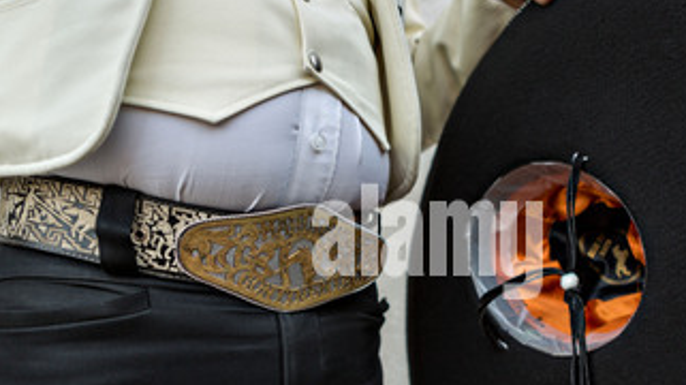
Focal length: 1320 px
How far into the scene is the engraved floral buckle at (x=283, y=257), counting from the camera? 48 inches.
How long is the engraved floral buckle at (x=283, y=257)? 8 inches.
